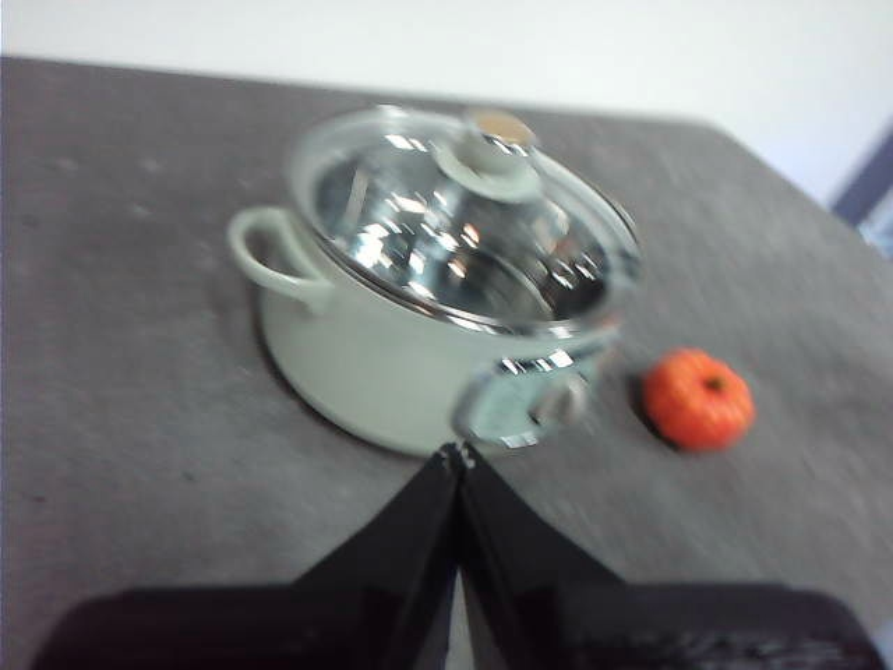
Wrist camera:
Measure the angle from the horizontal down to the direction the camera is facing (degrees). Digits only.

41

